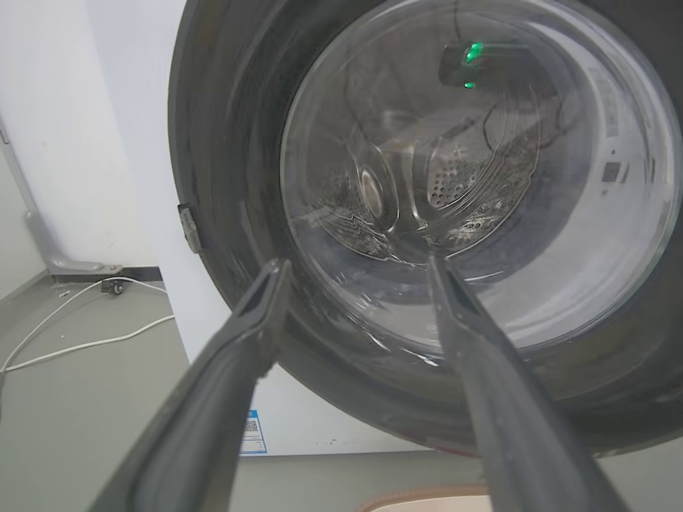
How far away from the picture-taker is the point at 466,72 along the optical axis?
0.330 meters

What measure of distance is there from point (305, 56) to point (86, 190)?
97.6 centimetres

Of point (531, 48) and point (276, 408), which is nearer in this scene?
point (531, 48)

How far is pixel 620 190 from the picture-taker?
357 mm

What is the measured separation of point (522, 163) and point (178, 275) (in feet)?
1.348

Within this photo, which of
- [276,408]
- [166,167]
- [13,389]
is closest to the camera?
[166,167]

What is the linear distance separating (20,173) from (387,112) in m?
1.124

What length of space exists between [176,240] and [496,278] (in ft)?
1.229

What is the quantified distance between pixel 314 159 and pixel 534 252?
0.921ft

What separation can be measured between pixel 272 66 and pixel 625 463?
0.779 meters

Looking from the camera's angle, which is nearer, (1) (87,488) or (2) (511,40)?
(2) (511,40)

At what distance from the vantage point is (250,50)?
0.927ft

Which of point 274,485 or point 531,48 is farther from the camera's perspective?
point 274,485

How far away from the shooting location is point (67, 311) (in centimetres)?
102.9

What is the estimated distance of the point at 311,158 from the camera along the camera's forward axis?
1.215ft

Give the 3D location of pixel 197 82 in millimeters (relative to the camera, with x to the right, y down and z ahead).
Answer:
(-119, -144, 292)

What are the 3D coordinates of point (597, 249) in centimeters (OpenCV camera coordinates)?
(30.0, -0.7, 38.7)

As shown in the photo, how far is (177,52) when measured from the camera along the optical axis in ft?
0.941

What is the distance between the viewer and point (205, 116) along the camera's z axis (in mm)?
305

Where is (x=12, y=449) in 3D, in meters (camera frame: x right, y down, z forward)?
(-0.606, 0.358, 0.659)

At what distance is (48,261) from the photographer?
1089mm

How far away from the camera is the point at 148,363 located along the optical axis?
835mm

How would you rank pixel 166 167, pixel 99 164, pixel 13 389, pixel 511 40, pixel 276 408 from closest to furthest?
1. pixel 511 40
2. pixel 166 167
3. pixel 276 408
4. pixel 13 389
5. pixel 99 164
